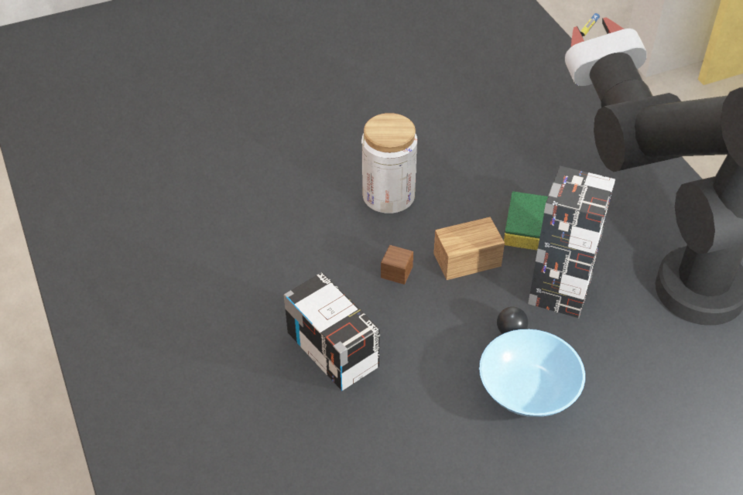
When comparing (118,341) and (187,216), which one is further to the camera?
(187,216)

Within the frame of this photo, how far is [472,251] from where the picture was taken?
1.454 meters

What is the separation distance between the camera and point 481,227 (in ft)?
4.866

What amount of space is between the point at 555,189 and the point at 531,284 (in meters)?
0.205

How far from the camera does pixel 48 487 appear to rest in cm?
228.2

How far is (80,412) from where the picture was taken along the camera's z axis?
1332 millimetres

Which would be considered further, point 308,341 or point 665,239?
point 665,239

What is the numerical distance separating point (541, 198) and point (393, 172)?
23.2cm

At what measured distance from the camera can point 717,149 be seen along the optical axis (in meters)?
1.283

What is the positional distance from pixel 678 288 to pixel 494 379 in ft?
0.980

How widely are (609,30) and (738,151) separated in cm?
45.6

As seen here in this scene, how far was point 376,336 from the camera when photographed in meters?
1.324

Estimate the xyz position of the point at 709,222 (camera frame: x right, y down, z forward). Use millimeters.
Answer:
(428, -32, 1297)

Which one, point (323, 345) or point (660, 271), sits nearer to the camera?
point (323, 345)

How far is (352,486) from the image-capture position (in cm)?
125.8

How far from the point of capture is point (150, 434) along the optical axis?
1.310 m

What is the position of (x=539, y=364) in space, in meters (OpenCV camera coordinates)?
(0.226, 0.157, 1.375)
